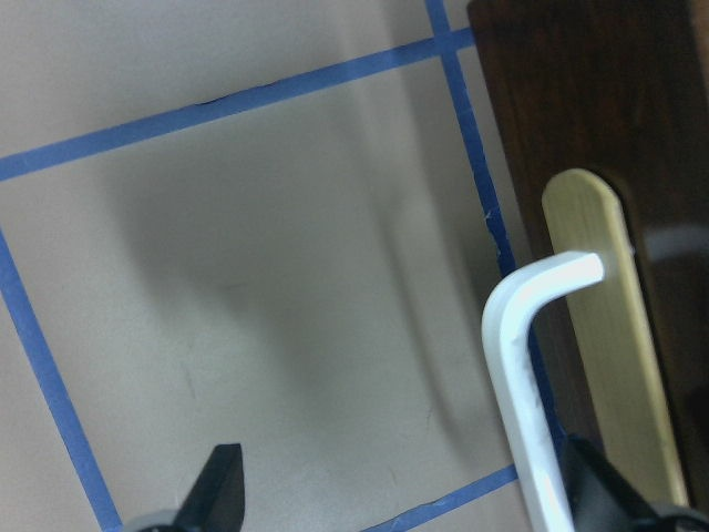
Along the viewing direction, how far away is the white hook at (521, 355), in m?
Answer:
0.176 meters.
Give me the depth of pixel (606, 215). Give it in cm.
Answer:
16.2 centimeters.
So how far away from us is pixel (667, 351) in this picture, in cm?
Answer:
16.1 centimeters.
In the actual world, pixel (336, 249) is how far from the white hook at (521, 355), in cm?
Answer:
12.8 centimeters.
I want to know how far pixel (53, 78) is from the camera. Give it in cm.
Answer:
23.9 centimeters.
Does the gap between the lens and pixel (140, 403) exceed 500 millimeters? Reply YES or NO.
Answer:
NO.
